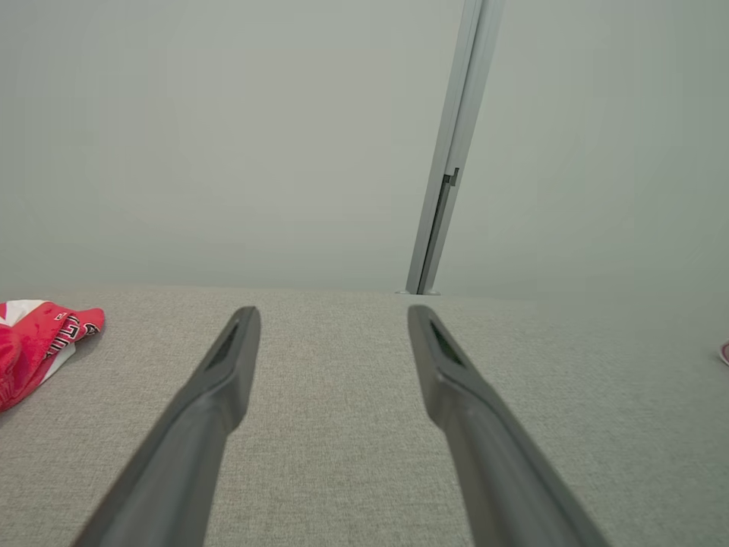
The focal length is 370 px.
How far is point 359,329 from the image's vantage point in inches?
15.05

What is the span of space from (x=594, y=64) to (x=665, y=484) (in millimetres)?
711

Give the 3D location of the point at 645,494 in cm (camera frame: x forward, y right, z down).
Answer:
(23.9, 18.4, 14.5)

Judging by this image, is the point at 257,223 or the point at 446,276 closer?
the point at 257,223

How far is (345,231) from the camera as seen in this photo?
0.727 meters

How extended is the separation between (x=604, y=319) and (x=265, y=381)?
45.5 cm

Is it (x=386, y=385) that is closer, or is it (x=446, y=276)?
(x=386, y=385)

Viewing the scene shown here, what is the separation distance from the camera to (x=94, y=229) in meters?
0.637

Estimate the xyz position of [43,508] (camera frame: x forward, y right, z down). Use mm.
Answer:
(176, -171, 126)

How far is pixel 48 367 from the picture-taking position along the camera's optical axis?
261mm

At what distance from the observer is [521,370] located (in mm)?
347

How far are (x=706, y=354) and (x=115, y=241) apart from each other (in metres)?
0.900

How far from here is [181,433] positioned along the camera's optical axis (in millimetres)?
62

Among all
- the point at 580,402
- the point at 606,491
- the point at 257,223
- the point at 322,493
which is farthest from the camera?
the point at 257,223

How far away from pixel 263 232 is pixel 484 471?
68.0 centimetres

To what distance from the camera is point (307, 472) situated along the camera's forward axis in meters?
0.218

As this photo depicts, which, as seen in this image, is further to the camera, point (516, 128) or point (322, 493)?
point (516, 128)

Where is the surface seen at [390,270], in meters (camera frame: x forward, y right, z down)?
(0.780, 0.053, -0.005)

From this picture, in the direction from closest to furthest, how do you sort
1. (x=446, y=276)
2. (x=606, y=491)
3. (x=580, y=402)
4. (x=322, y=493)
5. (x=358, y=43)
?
(x=322, y=493)
(x=606, y=491)
(x=580, y=402)
(x=358, y=43)
(x=446, y=276)

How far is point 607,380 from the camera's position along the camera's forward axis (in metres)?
0.352

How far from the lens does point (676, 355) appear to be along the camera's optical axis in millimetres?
428

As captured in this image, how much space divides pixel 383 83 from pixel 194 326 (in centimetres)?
50.7

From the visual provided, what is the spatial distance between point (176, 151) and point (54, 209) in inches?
9.58
